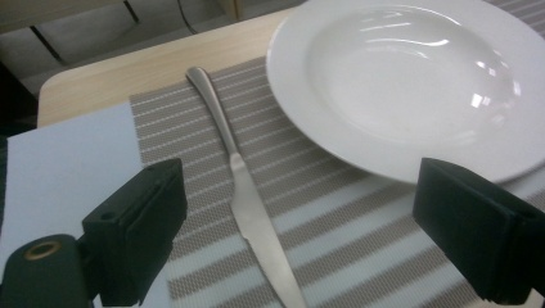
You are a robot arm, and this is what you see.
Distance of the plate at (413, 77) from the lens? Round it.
Relative to the camera, the plate at (413, 77) sits at a depth of 23 cm.
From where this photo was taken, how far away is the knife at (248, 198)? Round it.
The camera is separated from the knife at (248, 198) by 19 cm.
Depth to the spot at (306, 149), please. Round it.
The spot at (306, 149) appears at a camera distance of 21 cm.
